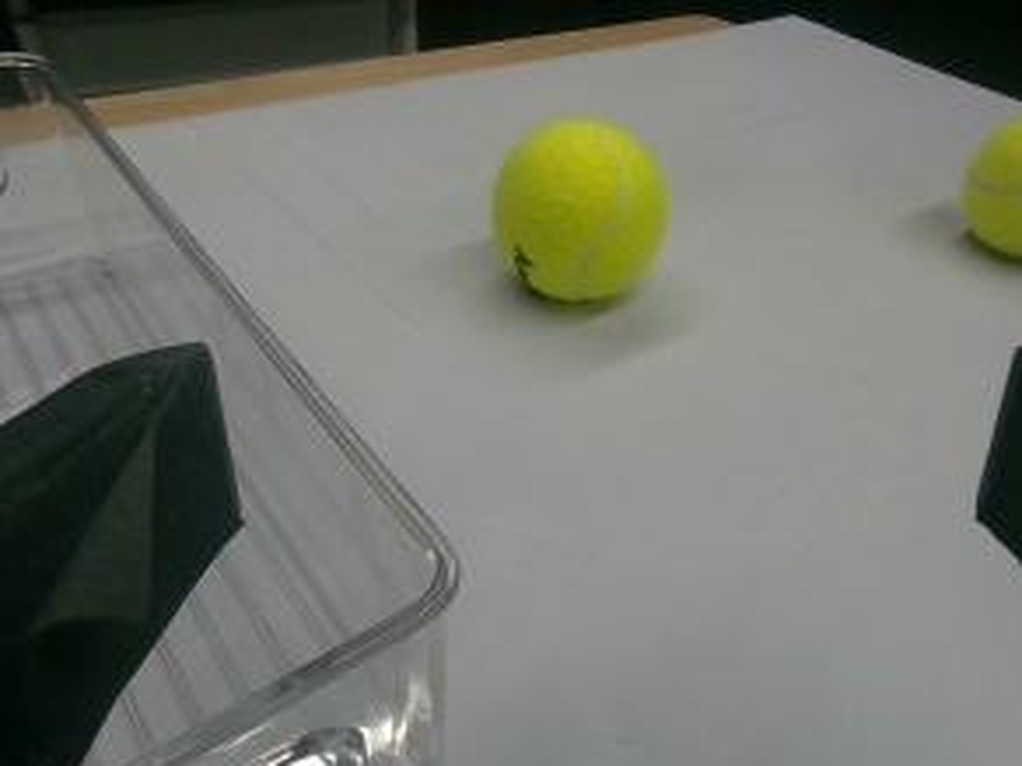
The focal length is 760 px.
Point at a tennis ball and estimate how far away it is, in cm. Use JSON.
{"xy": [582, 187], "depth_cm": 26.1}
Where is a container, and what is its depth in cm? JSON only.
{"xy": [19, 271], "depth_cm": 27.6}
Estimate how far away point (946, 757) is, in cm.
17.7
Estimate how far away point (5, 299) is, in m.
0.267
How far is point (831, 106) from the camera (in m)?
0.520
